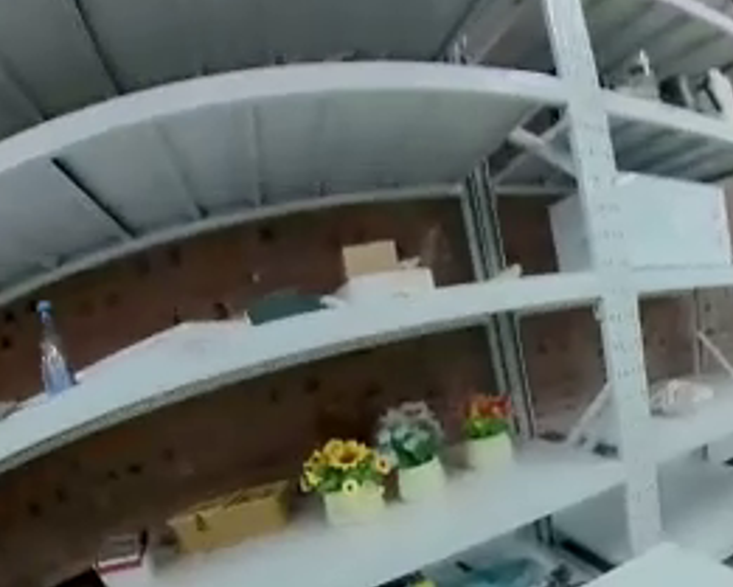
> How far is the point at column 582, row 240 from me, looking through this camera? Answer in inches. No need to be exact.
44 in
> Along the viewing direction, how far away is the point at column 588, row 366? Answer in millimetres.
1521 mm
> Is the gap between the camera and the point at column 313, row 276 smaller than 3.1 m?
Yes
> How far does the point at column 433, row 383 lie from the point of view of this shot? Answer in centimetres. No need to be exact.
140 cm
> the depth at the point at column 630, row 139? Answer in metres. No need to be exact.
1.11 m
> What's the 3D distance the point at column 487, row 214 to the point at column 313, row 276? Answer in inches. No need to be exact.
23 in
